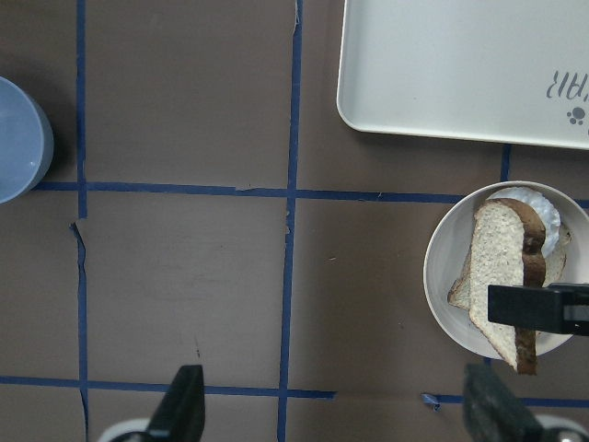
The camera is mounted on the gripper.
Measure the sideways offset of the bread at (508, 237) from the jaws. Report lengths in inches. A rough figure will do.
Seen from the wrist camera, the bread at (508, 237) is offset from the fingertips by 8 inches to the right.
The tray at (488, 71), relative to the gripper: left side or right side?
To reach the tray at (488, 71), the hand has to go right.
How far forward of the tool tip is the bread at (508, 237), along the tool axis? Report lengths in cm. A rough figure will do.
Ignoring sideways offset, the bread at (508, 237) is ahead of the fingertips along the approach axis by 28 centimetres.
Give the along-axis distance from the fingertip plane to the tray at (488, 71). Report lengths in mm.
The along-axis distance from the fingertips to the tray at (488, 71) works out to 337 millimetres.
